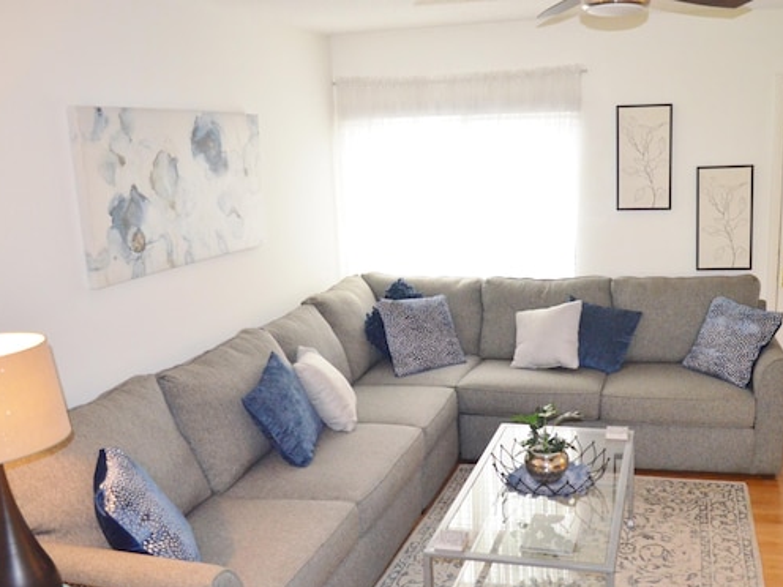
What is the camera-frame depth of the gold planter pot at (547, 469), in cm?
332.6
